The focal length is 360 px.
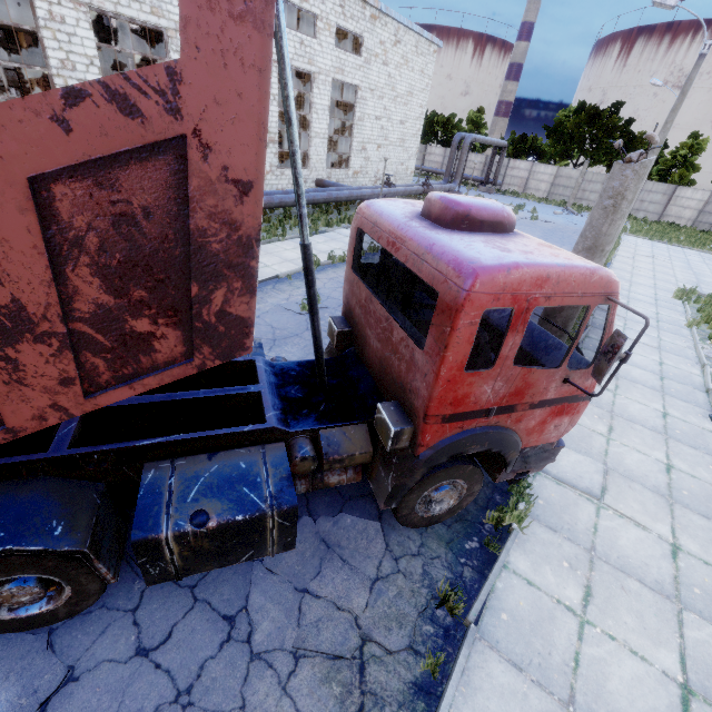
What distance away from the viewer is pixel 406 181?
34281mm

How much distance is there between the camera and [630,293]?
51.2 ft

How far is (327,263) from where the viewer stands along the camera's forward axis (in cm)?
1362

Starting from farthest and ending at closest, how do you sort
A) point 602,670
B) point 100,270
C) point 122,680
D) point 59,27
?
point 59,27 > point 602,670 > point 122,680 > point 100,270

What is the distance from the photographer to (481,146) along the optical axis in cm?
4822

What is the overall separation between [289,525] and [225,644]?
1.45 meters

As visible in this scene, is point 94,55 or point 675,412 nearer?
point 675,412

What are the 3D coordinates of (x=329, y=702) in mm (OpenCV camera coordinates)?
(-246, 3255, 3344)

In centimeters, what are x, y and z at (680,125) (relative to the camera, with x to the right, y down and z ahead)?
(6923, -4928, 7600)

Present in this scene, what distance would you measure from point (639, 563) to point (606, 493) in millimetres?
1112

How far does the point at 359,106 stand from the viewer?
82.5 ft

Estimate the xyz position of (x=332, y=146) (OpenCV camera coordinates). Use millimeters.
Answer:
(-1888, -16549, 28094)

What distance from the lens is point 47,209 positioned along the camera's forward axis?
1.63 m

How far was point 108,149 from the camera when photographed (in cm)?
155

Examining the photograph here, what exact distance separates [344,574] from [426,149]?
2208 inches

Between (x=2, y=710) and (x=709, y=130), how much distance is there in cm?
11578

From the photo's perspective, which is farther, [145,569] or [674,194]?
[674,194]

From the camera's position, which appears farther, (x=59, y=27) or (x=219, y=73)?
(x=59, y=27)

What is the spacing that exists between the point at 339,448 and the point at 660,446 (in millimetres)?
6961

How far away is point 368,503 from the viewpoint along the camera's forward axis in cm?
518

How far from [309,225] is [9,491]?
17248 millimetres

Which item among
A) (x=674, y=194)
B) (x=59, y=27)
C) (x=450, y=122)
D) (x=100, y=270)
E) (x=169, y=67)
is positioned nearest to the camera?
(x=169, y=67)

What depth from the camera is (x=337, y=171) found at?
26047 millimetres
